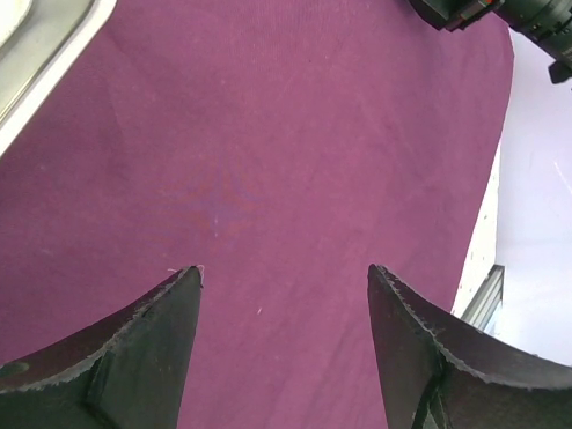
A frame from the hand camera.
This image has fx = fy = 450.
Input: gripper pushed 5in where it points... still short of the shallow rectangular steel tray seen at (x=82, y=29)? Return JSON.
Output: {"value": false}
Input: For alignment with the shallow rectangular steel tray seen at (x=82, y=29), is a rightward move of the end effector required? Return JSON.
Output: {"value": false}
